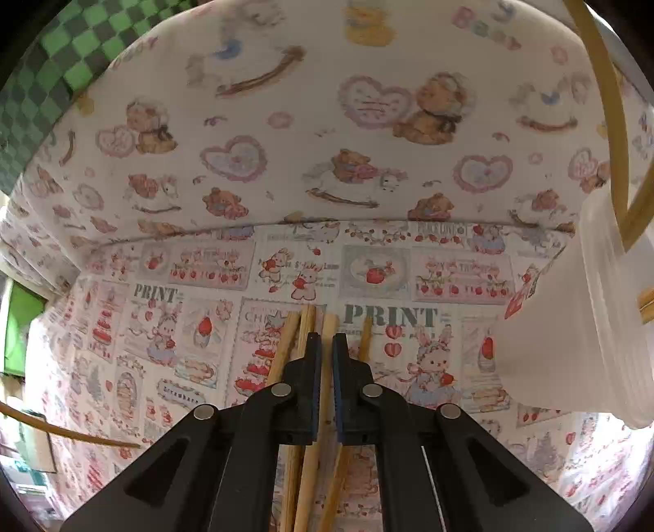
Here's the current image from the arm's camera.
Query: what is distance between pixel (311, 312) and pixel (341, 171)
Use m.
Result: 0.078 m
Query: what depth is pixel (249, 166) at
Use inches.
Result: 4.6 in
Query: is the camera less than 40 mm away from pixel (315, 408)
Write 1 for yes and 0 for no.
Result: 0
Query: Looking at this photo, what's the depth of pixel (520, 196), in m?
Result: 0.115 m
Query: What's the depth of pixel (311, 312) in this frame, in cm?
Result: 13.9 cm
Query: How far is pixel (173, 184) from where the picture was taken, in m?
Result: 0.125 m
